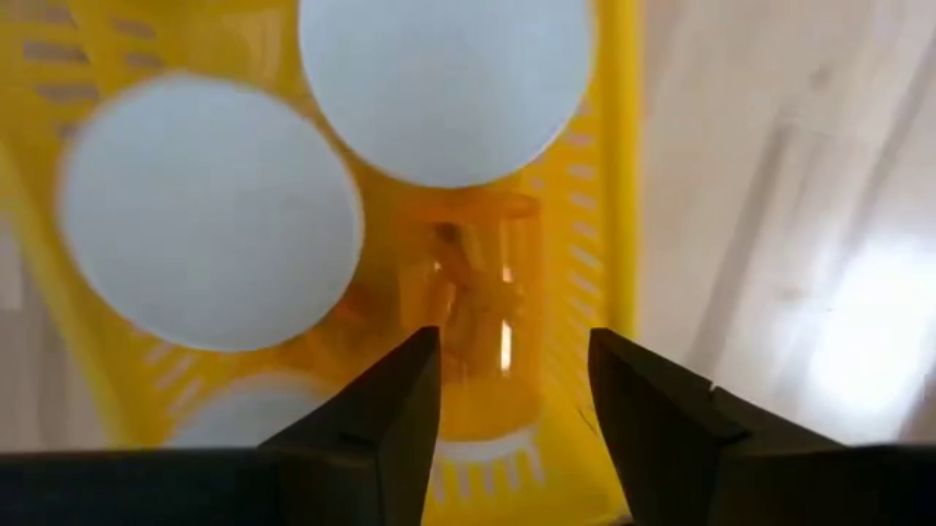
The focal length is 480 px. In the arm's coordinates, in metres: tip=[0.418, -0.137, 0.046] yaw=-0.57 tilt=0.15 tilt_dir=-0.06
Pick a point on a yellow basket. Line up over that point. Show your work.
Yellow basket: pixel (82, 46)
Going straight down, the gripper lands at: (503, 309)
Gap right in the picture ≈ -0.107 m
Gap up in the picture ≈ 0.068 m
Picture right, in the arm's axes = (cos(yaw), sin(yaw)) = (cos(-0.57), sin(-0.57)) = (0.842, -0.540)
Picture up, in the arm's axes = (-sin(yaw), cos(yaw)) = (0.540, 0.842)
Move = gap right * picture right + gap up * picture up = -0.107 * (0.842, -0.540) + 0.068 * (0.540, 0.842) = (-0.053, 0.115) m
New position = tip + move = (0.418, -0.137) + (-0.053, 0.115) = (0.365, -0.022) m
Distance to move = sqrt((-0.053)^2 + 0.115^2) = 0.127 m
Lined up before the move (within 0.02 m)? 0.127 >= 0.02, so no
